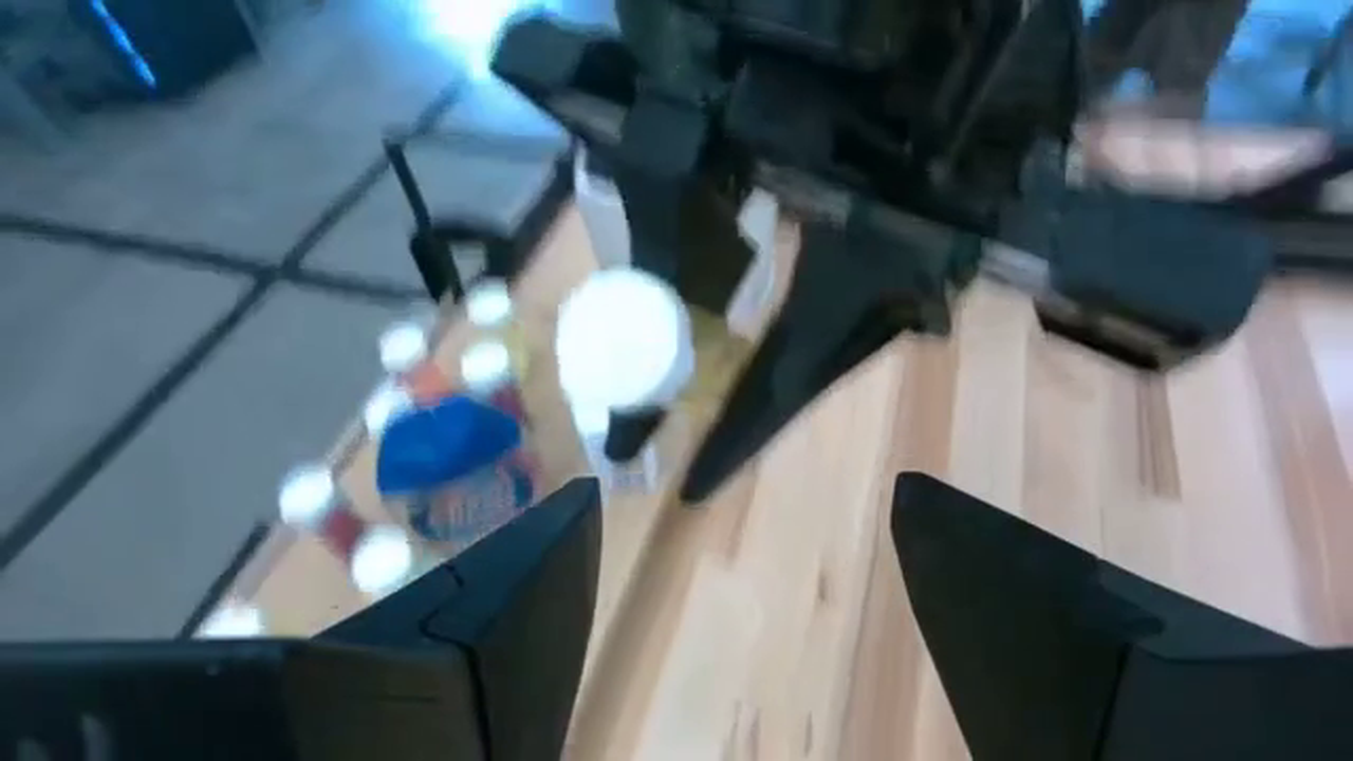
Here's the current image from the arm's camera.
Q: After trading the spots of the white cap at (622, 339) and the red-filled vial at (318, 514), which way would the white cap at (622, 339) have moved in the picture, left or right?
a. left
b. right
A: a
Q: To stop the red-filled vial from being pushed sideways into the white cap at (622, 339), which side of the red-filled vial should a stopper go on, left or right, as the camera sees it?
a. left
b. right
A: b
Q: With y measured downward from the top of the image, whose center has the higher y number, the red-filled vial or the white cap at (622, 339)?
a. the white cap
b. the red-filled vial
A: b
Q: Suppose you skip the white cap at (622, 339) except when it is nearer the camera than the red-filled vial. Do you skip the white cap at (622, 339)?
a. no
b. yes
A: a
